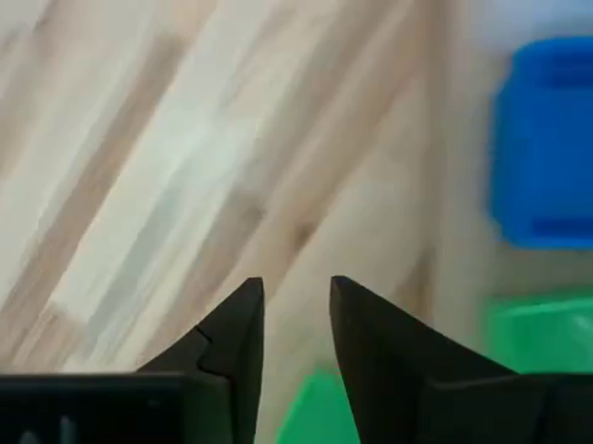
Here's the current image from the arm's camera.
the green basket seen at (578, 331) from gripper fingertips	0.304 metres
